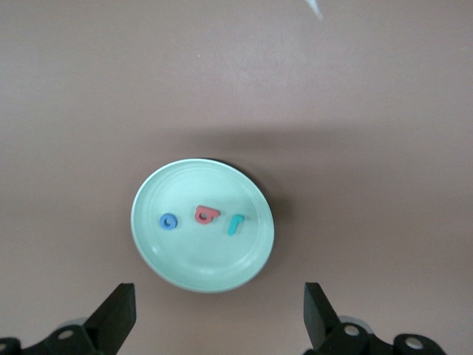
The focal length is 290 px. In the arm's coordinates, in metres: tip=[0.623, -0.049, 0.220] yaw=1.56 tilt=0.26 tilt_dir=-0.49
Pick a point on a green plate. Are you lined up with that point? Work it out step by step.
Green plate: at (214, 257)
Spot straight below the gripper: (250, 177)
Offset right in the picture ≈ -0.055 m
Offset up in the picture ≈ -0.130 m
Picture right, in the arm's axes = (cos(yaw), sin(yaw)) = (cos(1.56), sin(1.56)) = (0.011, 1.000)
Picture up, in the arm's axes = (-sin(yaw), cos(yaw)) = (-1.000, 0.011)
Move = offset right × picture right + offset up × picture up = -0.055 × (0.011, 1.000) + (-0.130) × (-1.000, 0.011) = (0.129, -0.056) m
New position = tip + move = (0.623, -0.049) + (0.129, -0.056) = (0.752, -0.105) m
Length of the move = √(0.129² + (-0.056)²) = 0.141 m
Lined up (within 0.02 m)? 0.141 ≥ 0.02, so no
